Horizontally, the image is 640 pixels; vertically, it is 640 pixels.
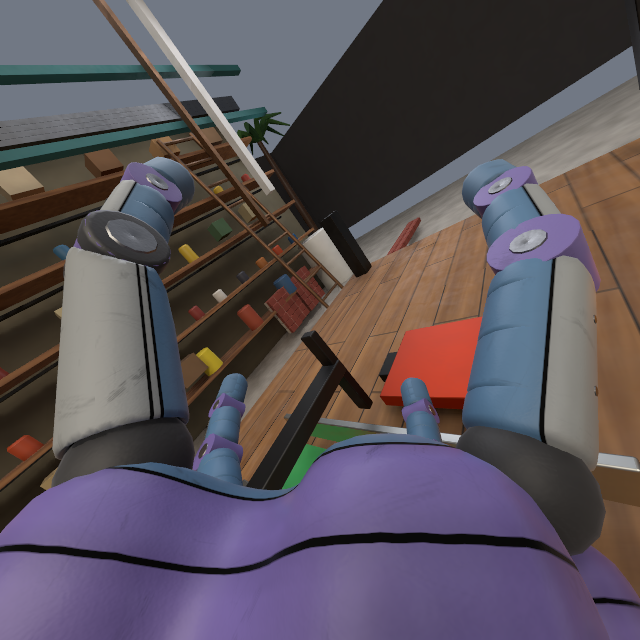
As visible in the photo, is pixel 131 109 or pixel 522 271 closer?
pixel 522 271

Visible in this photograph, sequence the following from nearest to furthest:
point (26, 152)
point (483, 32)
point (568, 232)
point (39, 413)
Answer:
point (568, 232), point (26, 152), point (39, 413), point (483, 32)

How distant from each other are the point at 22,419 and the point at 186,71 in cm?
366.6

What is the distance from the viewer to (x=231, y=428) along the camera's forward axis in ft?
0.55

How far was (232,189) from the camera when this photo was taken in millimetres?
3128

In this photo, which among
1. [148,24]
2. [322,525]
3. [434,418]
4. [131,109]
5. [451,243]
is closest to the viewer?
[322,525]

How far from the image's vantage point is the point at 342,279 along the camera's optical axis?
403.7 centimetres

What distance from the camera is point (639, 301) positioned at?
0.941 ft

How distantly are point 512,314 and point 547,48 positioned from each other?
9.01 meters

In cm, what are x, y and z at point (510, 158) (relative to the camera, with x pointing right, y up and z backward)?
(295.0, 250.1, -381.9)

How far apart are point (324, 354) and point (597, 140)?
13.065ft

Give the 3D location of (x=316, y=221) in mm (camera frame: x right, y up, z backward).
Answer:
(-149, 4192, -10496)

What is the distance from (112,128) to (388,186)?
7663 mm

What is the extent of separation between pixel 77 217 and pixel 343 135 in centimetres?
815.6

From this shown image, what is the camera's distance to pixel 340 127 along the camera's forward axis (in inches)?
311.66

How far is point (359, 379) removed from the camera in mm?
495

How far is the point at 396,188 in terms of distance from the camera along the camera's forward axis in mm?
8261

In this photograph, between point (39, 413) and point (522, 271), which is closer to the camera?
point (522, 271)

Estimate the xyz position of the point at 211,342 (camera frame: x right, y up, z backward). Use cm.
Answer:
(-136.6, -28.3, -310.5)

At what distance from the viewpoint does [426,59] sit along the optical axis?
609.8 cm

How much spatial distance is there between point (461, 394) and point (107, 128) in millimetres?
4051

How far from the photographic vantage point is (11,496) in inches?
74.59

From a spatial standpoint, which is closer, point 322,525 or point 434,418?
point 322,525
